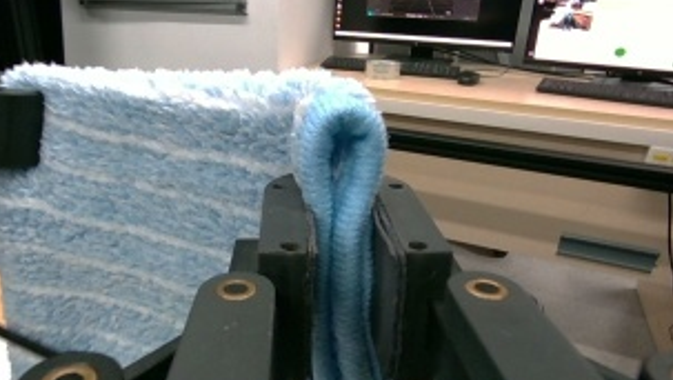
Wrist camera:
Pixel (578, 92) or the towel near (145, 216): which one is nearer the camera?
Answer: Pixel (578, 92) and the towel near (145, 216) differ in depth, and the closer of them is the towel near (145, 216).
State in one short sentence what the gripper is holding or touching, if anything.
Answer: The gripper is pinching a folded part of a fluffy blue cloth with white stripes.
Is pixel (460, 23) set back farther from the camera than pixel (149, 327)? Yes or no?
Answer: yes
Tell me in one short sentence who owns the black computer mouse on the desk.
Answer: The photo doesn't show who owns the mouse, so I can't tell.
please estimate depth for pixel (474, 258)
No need to be exact.
Answer: From the lens, pixel (474, 258) is about 196 centimetres away.
70 centimetres — is pixel (640, 334) closer than that to the camera? Yes or no?
Answer: no
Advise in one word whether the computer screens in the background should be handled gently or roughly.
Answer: Gently
